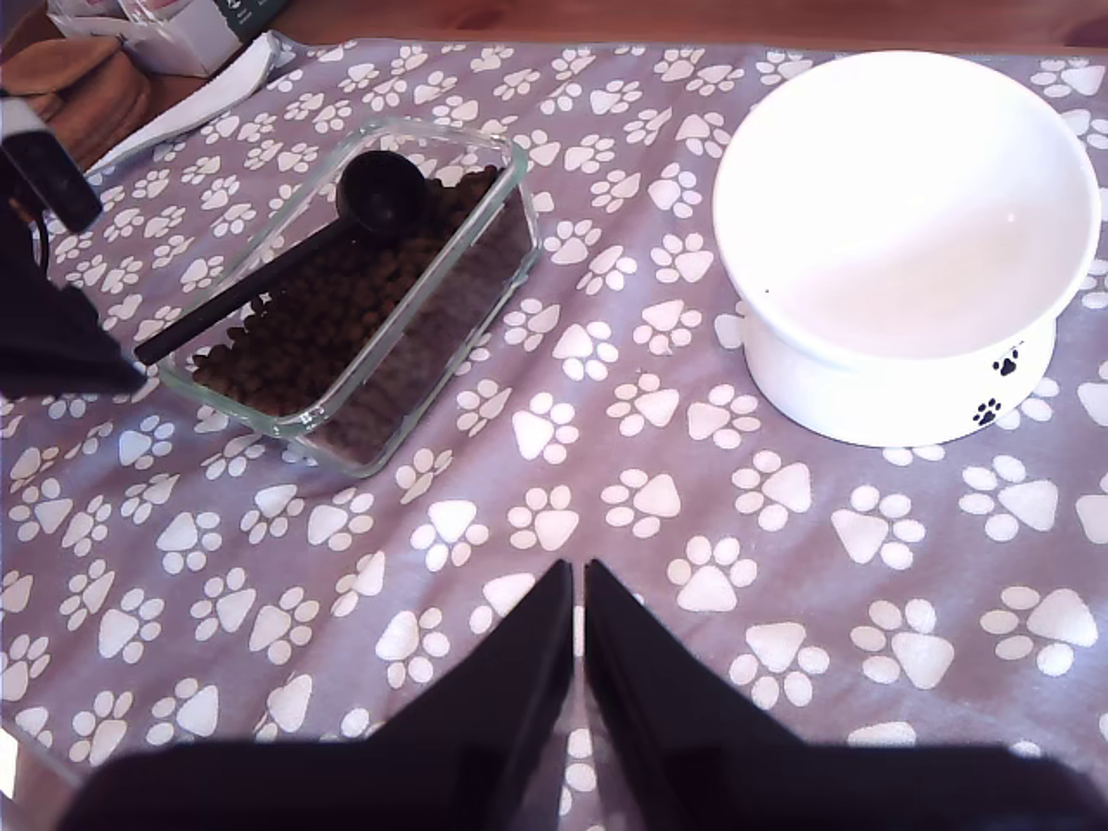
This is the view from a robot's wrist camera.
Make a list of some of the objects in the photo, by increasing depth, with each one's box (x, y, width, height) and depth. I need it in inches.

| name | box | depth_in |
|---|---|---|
| white ceramic bowl | [713, 52, 388, 395] | 12.2 |
| rectangular glass container | [159, 119, 381, 357] | 13.9 |
| brown pet kibble | [194, 166, 337, 300] | 15.4 |
| black plastic scoop | [135, 151, 291, 214] | 15.9 |
| brown leather object | [74, 74, 77, 96] | 26.2 |
| brown leather object | [3, 36, 116, 59] | 26.6 |

